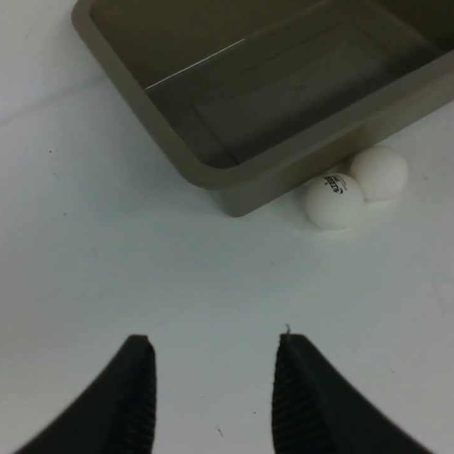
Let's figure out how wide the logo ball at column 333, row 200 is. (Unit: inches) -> About 1.6 in, judging by the image.
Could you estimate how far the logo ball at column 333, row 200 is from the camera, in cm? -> About 38.5 cm.
